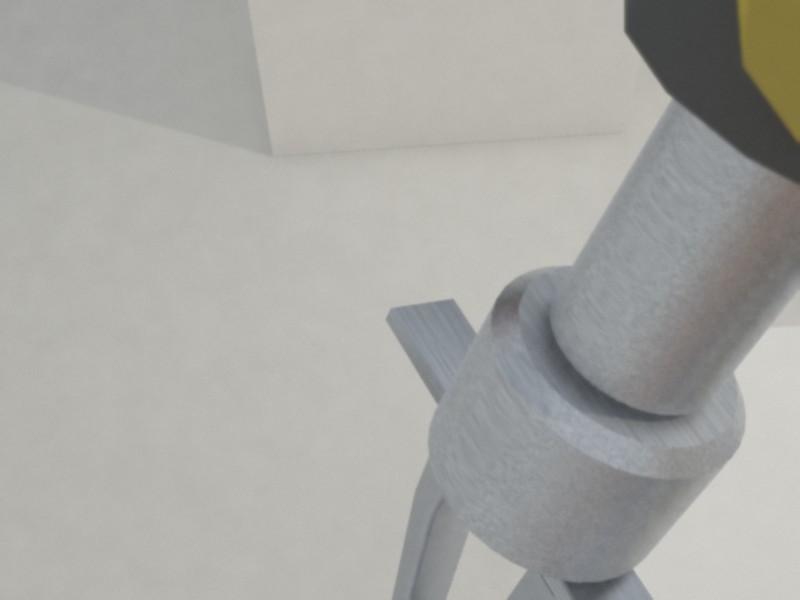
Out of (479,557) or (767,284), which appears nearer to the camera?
(767,284)

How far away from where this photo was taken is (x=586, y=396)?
0.812 feet

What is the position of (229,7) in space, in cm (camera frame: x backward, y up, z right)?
(-205.5, 52.8, -30.8)

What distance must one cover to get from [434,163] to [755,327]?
5.425 ft

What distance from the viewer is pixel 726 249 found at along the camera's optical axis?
0.708ft

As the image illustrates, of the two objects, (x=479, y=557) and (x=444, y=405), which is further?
(x=479, y=557)

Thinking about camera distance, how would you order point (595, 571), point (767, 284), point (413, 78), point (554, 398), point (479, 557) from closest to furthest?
point (767, 284), point (554, 398), point (595, 571), point (479, 557), point (413, 78)

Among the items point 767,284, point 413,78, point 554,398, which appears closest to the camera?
point 767,284

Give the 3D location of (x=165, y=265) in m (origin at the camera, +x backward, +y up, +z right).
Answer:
(-1.769, 0.054, -0.364)

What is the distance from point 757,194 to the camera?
0.680 ft

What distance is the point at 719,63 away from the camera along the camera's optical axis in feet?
0.602

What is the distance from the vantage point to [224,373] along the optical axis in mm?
1671

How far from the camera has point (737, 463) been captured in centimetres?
67.5

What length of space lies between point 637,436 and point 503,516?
39 millimetres

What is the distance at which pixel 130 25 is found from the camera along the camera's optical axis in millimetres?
2034

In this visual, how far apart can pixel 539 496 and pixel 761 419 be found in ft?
1.558

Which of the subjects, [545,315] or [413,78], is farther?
[413,78]

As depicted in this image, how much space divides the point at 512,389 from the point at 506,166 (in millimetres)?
1640

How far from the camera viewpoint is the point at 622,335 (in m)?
0.237

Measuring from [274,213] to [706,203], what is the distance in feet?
5.351

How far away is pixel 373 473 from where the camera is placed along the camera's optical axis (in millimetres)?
1588

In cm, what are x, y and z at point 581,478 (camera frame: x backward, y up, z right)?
(-24.7, -3.9, 3.9)

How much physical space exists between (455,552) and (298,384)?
1329 millimetres
